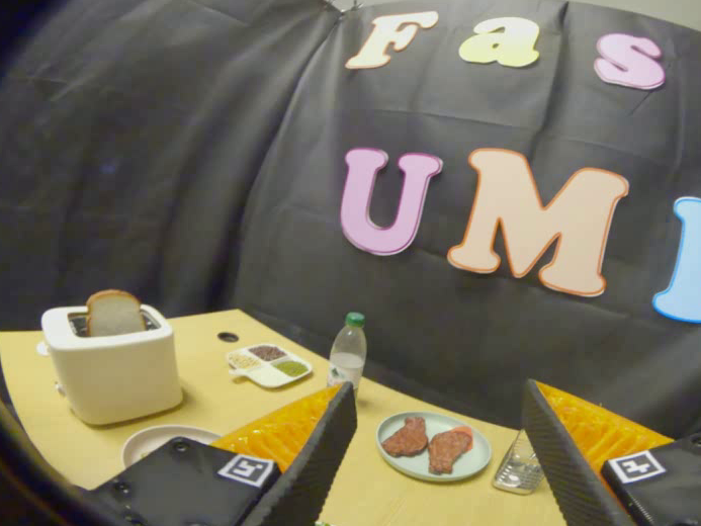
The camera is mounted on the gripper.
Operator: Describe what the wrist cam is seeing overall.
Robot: A tabletop food setup in front of a black fabric backdrop with large colorful letters on it. There's a white toaster holding bread, a divided dish, a bottle with a green cap, and a plate with brownish-red pieces that look like meat. The gripper's two fingers, with orange inner pads, come in from the bottom of the frame.
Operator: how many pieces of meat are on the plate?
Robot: two pieces
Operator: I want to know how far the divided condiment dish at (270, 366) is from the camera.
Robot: 27.1 inches
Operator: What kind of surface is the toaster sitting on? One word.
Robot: table
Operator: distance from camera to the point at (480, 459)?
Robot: 17.9 inches
